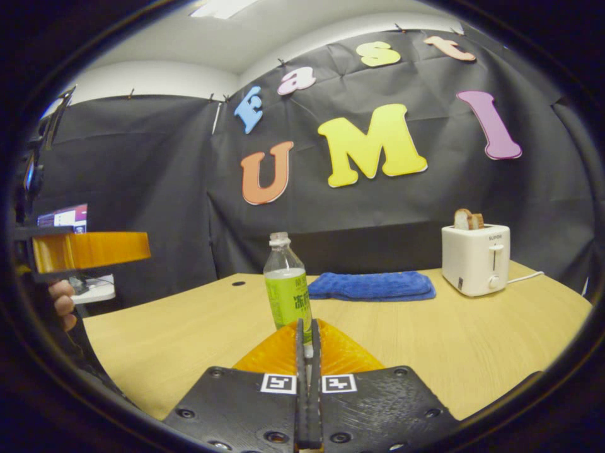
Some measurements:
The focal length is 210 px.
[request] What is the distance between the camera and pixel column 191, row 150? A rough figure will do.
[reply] 111 centimetres.
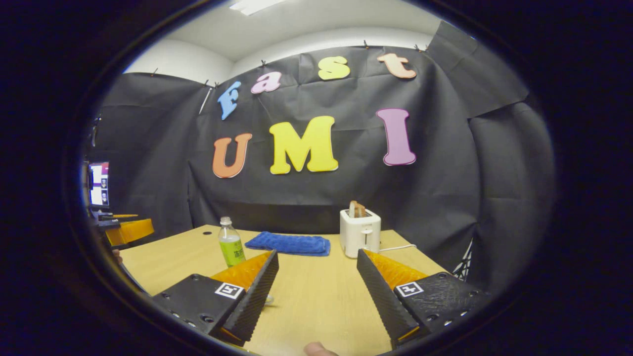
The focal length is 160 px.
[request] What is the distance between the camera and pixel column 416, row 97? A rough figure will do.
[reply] 59 centimetres.
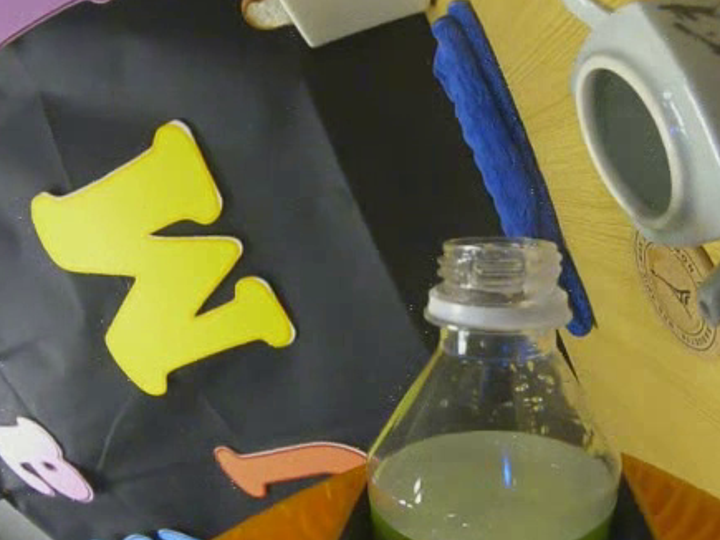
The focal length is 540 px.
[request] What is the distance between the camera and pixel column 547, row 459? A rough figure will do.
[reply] 9 centimetres.
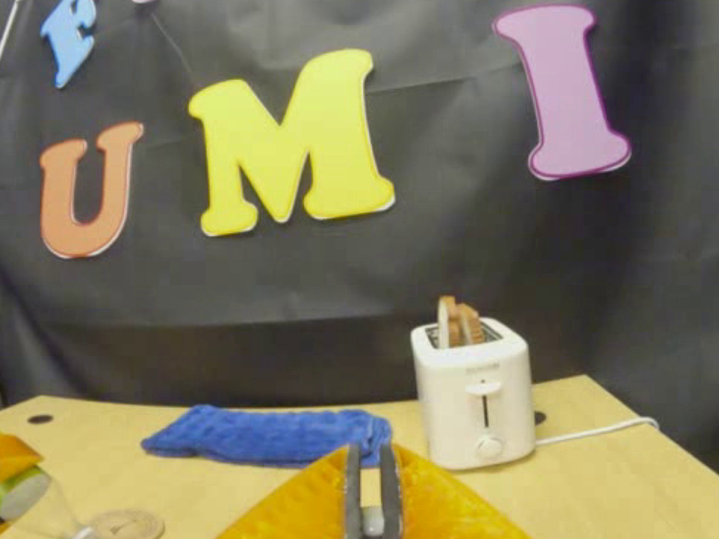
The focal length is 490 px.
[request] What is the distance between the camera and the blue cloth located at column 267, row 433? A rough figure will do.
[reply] 63 centimetres.
